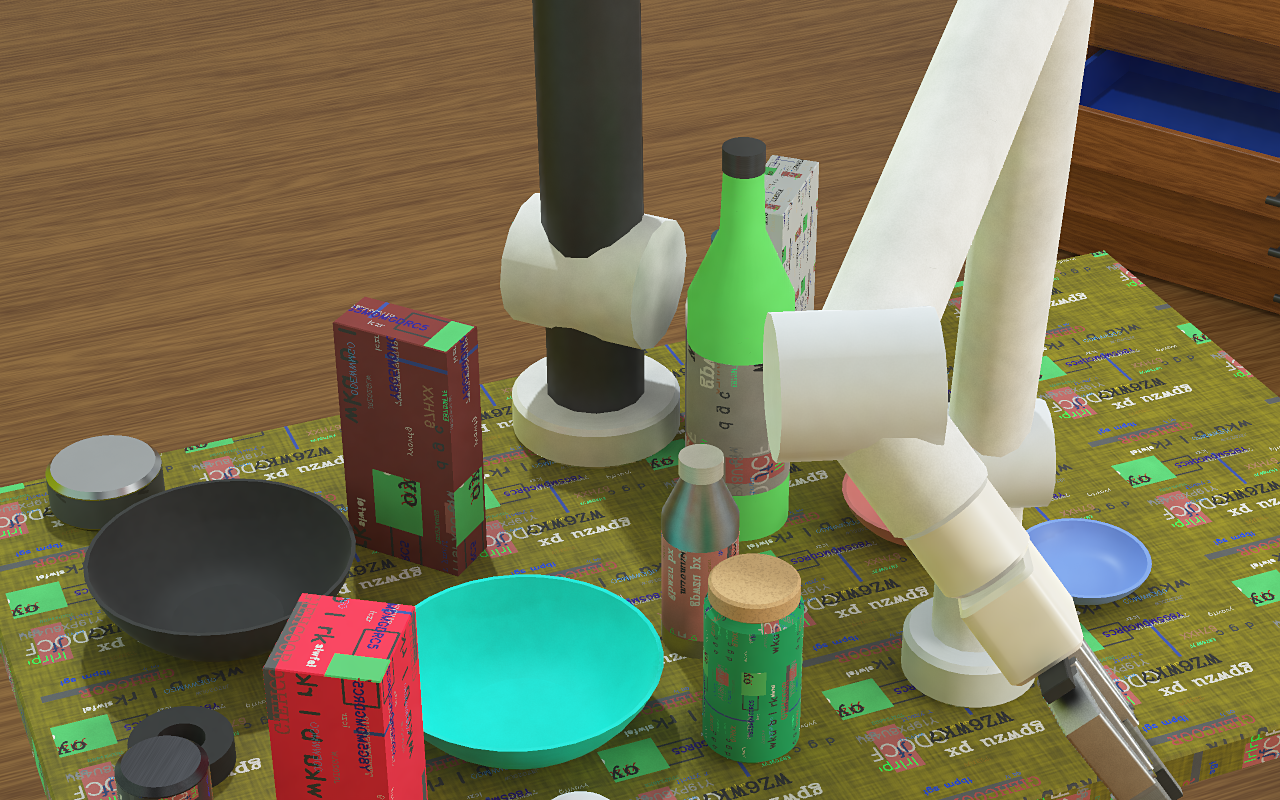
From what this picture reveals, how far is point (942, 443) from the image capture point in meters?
1.14

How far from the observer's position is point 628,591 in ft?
5.83

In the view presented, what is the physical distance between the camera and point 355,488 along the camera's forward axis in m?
1.80

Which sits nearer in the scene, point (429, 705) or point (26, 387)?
point (429, 705)

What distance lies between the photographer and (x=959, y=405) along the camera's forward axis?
1.56 meters

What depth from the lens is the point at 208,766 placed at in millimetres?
1420

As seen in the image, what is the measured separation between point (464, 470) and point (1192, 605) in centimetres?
52.1

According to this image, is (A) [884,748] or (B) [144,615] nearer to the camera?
(A) [884,748]

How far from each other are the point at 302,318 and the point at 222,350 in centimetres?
12.6

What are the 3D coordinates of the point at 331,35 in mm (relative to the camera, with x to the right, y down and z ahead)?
(-510, -603, 4139)

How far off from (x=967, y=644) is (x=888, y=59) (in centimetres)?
250.2

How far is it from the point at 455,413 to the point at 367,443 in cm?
8.2

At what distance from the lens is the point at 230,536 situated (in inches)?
70.72

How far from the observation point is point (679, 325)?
3.33 m

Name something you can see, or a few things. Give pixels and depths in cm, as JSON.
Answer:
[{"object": "bowl", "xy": [1092, 558], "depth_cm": 180.1}]

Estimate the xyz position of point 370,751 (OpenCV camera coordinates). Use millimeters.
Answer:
(-155, 202, 1437)

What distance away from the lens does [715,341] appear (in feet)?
5.73
